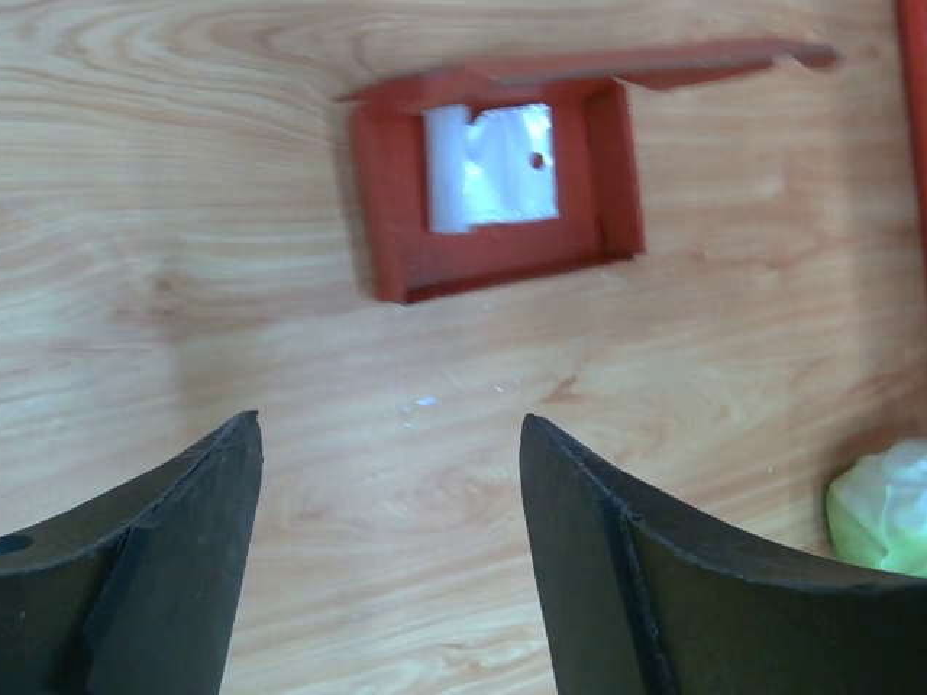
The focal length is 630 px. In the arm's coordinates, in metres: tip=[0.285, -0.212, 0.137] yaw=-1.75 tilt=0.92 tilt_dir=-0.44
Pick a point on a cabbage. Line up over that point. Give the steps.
Cabbage: pixel (914, 498)
Spot straight below the gripper: (293, 387)
Error right in the image ≈ 0.320 m
Error up in the image ≈ -0.058 m
Image right, in the arm's axes = (cos(yaw), sin(yaw)) = (cos(-1.75), sin(-1.75)) = (-0.178, -0.984)
Image up, in the arm's axes = (-sin(yaw), cos(yaw)) = (0.984, -0.178)
Move = error right * image right + error up * image up = 0.320 * (-0.178, -0.984) + (-0.058) * (0.984, -0.178) = (-0.114, -0.305) m
Target = tip + move = (0.285, -0.212) + (-0.114, -0.305) = (0.171, -0.517) m
Distance to move = sqrt((-0.114)^2 + (-0.305)^2) = 0.326 m
Lined up before moving (within 0.02 m)? 0.326 >= 0.02, so no
